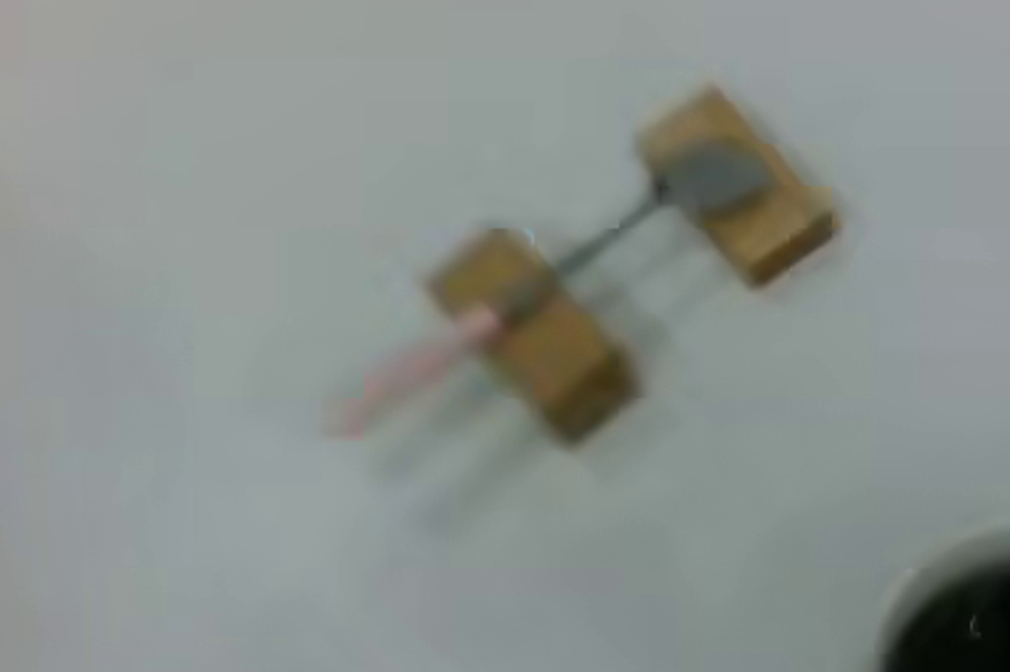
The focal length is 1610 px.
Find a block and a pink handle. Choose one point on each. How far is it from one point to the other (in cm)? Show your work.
Block: pixel (790, 221), depth: about 42.5 cm
Pink handle: pixel (407, 373), depth: about 43.8 cm
Gap in the image plane: about 10.8 cm
Depth gap = 43.8 - 42.5 = 1.3 cm
Distance = sqrt(gap in the image plane^2 + depth gap^2) = sqrt(10.8^2 + 1.3^2) = 10.9 cm
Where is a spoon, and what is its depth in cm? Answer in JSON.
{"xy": [708, 179], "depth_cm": 43.7}
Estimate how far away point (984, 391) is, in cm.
39.9
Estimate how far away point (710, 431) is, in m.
0.411
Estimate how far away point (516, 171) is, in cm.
46.1
